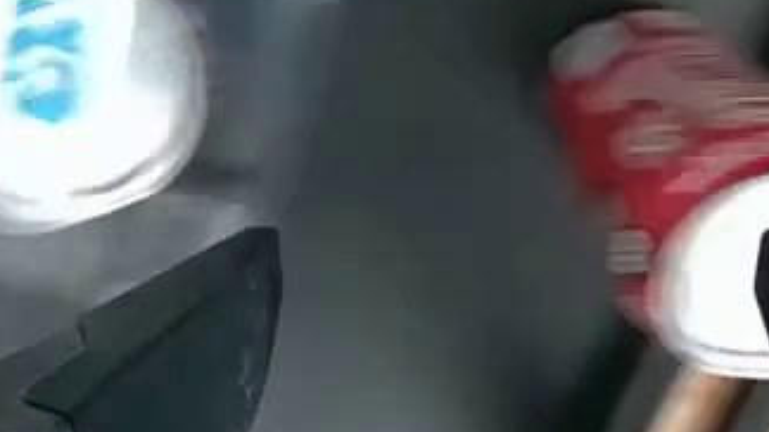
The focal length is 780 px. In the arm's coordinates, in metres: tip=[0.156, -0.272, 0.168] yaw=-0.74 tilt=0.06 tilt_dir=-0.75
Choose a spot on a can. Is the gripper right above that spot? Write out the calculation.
Can: pixel (701, 153)
Where the gripper would land: (442, 12)
Gap right in the picture ≈ 0.049 m
Gap up in the picture ≈ -0.007 m
Picture right, in the arm's axes = (cos(yaw), sin(yaw)) = (cos(-0.74), sin(-0.74)) = (0.738, -0.674)
Picture up, in the arm's axes = (-sin(yaw), cos(yaw)) = (0.674, 0.738)
Move = gap right * picture right + gap up * picture up = 0.049 * (0.738, -0.674) + (-0.007) * (0.674, 0.738) = (0.031, -0.038) m
Goal = tip + move = (0.156, -0.272) + (0.031, -0.038) = (0.187, -0.310) m
Length of the move = sqrt(0.031^2 + (-0.038)^2) = 0.049 m
Lined up (within 0.02 m)? 0.049 >= 0.02, so no
